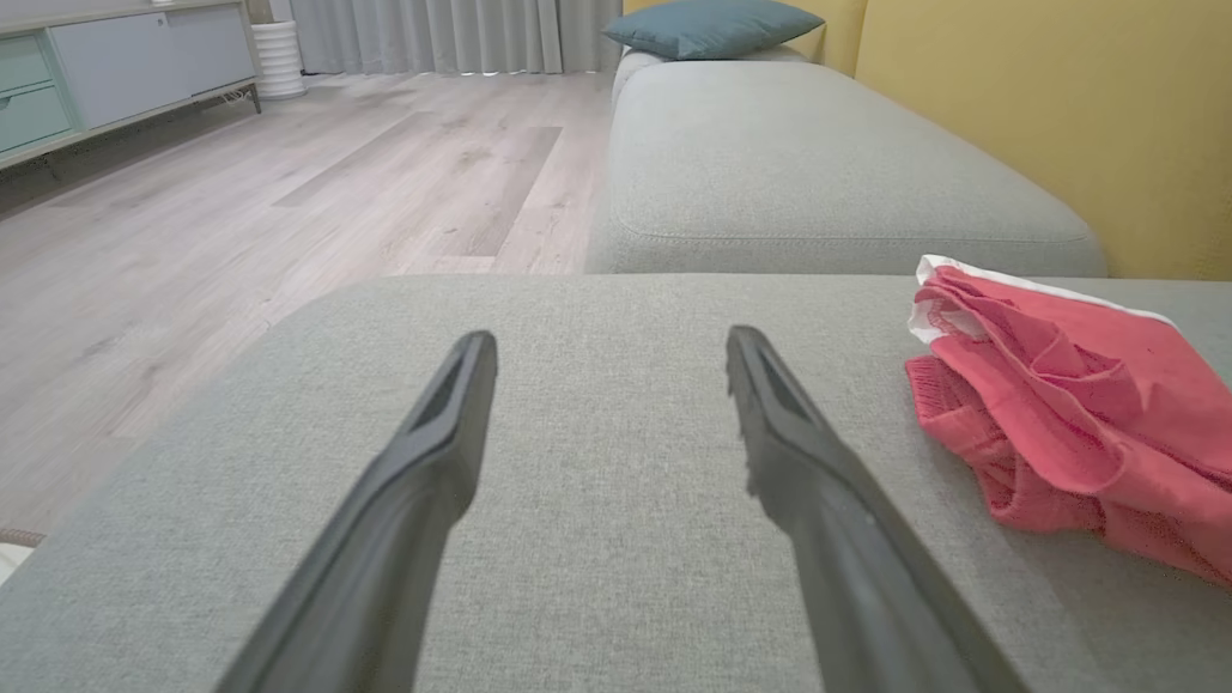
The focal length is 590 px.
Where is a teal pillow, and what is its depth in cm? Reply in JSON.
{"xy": [717, 26], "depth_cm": 158.3}
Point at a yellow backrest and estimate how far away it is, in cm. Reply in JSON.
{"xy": [1127, 35], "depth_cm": 63.2}
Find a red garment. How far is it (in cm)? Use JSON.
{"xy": [1111, 442], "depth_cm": 18.5}
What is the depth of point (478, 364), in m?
0.093
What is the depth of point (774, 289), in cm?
43.5
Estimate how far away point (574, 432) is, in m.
0.297
